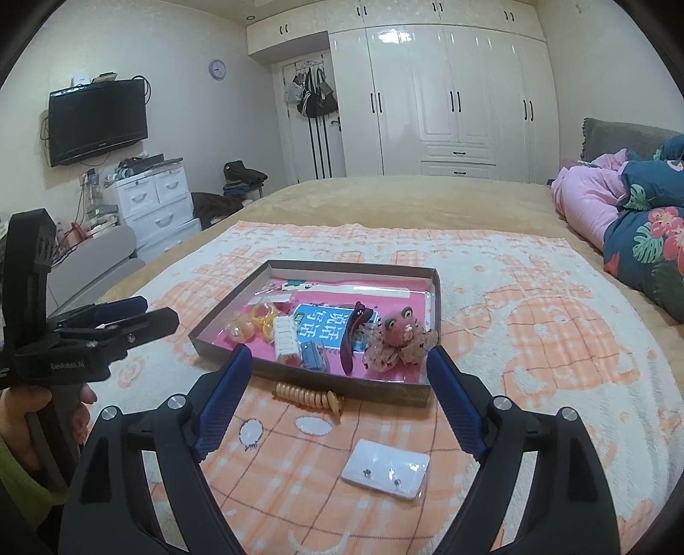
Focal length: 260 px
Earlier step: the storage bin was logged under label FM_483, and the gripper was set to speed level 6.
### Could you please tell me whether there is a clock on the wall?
Yes, there is.

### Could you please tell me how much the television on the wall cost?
I'm sorry, but the photo can't show what the television cost.

### Range to the shallow brown tray at pixel column 342, row 387? Report lengths in inches. Roughly is fine. Digits only.
10

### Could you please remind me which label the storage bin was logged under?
The storage bin was logged under label FM_483.

### What's the camera's distance to point column 222, row 212? Report lengths in inches. Roughly is fine. Digits only.
67

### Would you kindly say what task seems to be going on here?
It looks like small accessories are being sorted into or out of a box on the bed using a hand-held gripper.

### What margin of depth does the pink frog bow at pixel column 400, row 333 have over the white earring card at pixel column 386, row 468? Report lengths in inches. Roughly is fine. Digits only.
4

